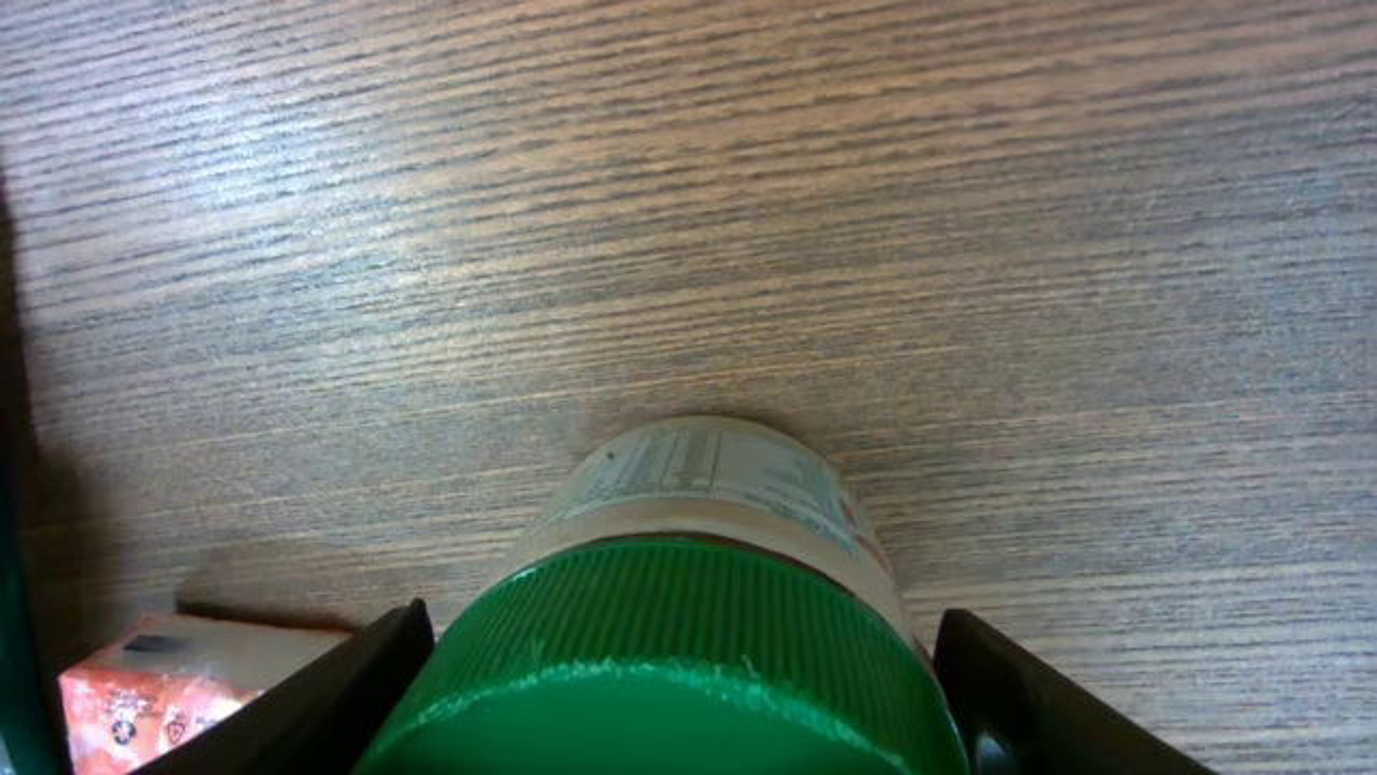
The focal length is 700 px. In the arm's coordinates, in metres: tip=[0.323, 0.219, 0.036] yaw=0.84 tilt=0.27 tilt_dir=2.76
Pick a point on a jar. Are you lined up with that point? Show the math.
Jar: pixel (700, 485)
Going straight down, the gripper lands at: (703, 517)
Error right in the picture ≈ 0.002 m
Error up in the picture ≈ 0.020 m
Picture right, in the arm's axes = (cos(yaw), sin(yaw)) = (cos(0.84), sin(0.84)) = (0.667, 0.745)
Picture up, in the arm's axes = (-sin(yaw), cos(yaw)) = (-0.745, 0.667)
Move = error right × picture right + error up × picture up = 0.002 × (0.667, 0.745) + 0.020 × (-0.745, 0.667) = (-0.014, 0.015) m
Target = tip + move = (0.323, 0.219) + (-0.014, 0.015) = (0.309, 0.234) m
Distance to move = √((-0.014)² + 0.015²) = 0.021 m
Lined up (within 0.02 m)? 0.021 ≥ 0.02, so no
